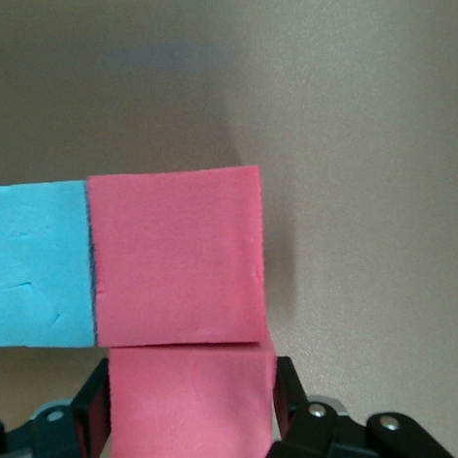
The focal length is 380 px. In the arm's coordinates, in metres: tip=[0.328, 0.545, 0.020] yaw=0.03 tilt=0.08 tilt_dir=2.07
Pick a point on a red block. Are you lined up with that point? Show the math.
Red block: pixel (190, 406)
Where the gripper would land: (196, 370)
Offset right in the image ≈ 0.001 m
Offset up in the image ≈ 0.000 m
Image right, in the arm's axes = (cos(yaw), sin(yaw)) = (cos(0.03), sin(0.03)) = (1.000, 0.030)
Image up, in the arm's axes = (-sin(yaw), cos(yaw)) = (-0.030, 1.000)
Move = offset right × image right + offset up × image up = 0.001 × (1.000, 0.030) + 0.000 × (-0.030, 1.000) = (0.001, 0.000) m
Target = tip + move = (0.328, 0.545) + (0.001, 0.000) = (0.329, 0.545) m
Distance to move = √(0.001² + 0.000²) = 0.001 m
Lined up (within 0.02 m)? 0.001 < 0.02, so yes
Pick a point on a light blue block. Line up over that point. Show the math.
Light blue block: pixel (7, 261)
Where the gripper would land: (196, 370)
Offset right in the image ≈ -0.060 m
Offset up in the image ≈ 0.053 m
Image right, in the arm's axes = (cos(yaw), sin(yaw)) = (cos(0.03), sin(0.03)) = (1.000, 0.030)
Image up, in the arm's axes = (-sin(yaw), cos(yaw)) = (-0.030, 1.000)
Move = offset right × image right + offset up × image up = -0.060 × (1.000, 0.030) + 0.053 × (-0.030, 1.000) = (-0.062, 0.051) m
Target = tip + move = (0.328, 0.545) + (-0.062, 0.051) = (0.266, 0.596) m
Distance to move = √((-0.062)² + 0.051²) = 0.080 m
Lined up already (within 0.02 m)? 0.080 ≥ 0.02, so no
